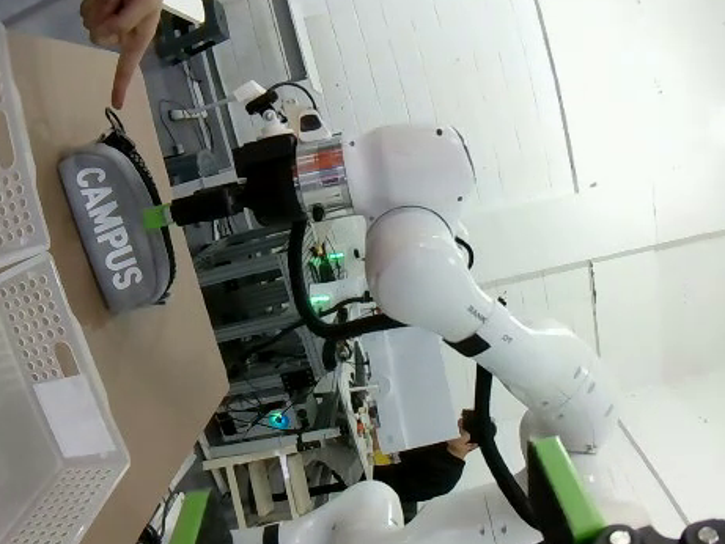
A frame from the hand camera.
### I want to know how far the pouch at pixel (115, 231) is from the camera. Give it in centimetres. Roughly is fine. Just the number.
63

### Looking at this photo, what's the depth of the spot at (672, 90)? Give it in centimetres. Roughly is fine. Just the number.
367

### In terms of depth, which comes first from the camera: the spot at (430, 102) or the spot at (95, 354)?
spot at (95, 354)

### I want to know how far the spot at (573, 77) is from the camera. Give it in centimetres. Roughly is fine. Just the number.
368

### Camera-to-spot at (486, 242) range? Give it in centimetres. Roughly is fine. Just the number.
408

### how far away is the pouch at pixel (115, 231) from the spot at (592, 238)
Give it in centimetres. Roughly is fine. Just the number.
396

### Does the gap between the lens and the spot at (592, 238) exceed 200 cm? Reply YES or NO.
YES

### please estimate depth for the spot at (513, 249)
Give it in centimetres. Roughly is fine. Just the number.
408

